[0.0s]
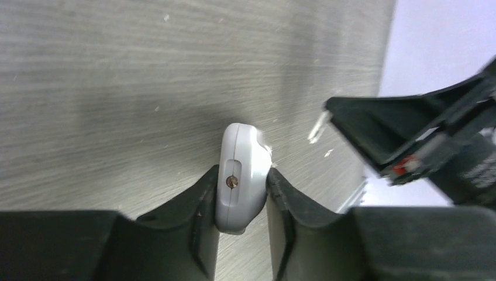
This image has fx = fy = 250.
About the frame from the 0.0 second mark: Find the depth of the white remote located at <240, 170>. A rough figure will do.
Looks like 0.12 meters.

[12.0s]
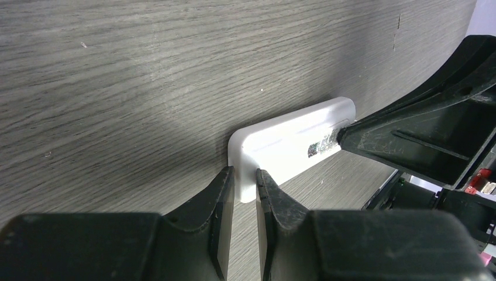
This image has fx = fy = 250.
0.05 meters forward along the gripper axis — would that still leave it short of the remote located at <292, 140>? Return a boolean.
False

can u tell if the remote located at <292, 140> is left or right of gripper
My answer: right.

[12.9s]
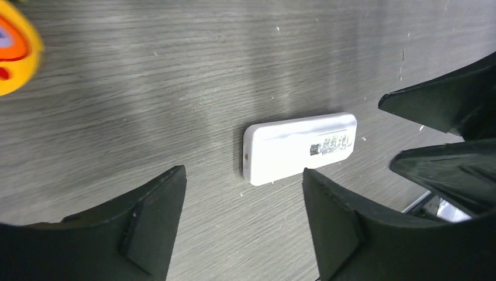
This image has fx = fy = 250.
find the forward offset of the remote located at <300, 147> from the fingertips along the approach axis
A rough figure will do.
Around 0.05 meters forward.

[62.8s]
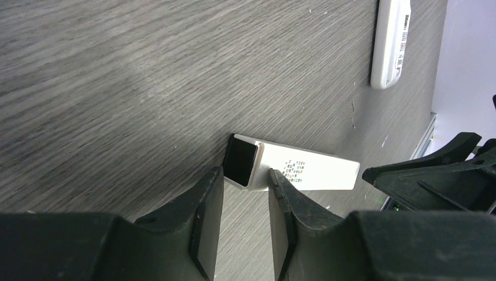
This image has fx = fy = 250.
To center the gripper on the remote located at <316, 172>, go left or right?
Right, I think.

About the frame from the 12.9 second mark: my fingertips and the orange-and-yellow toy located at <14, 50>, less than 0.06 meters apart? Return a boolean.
False

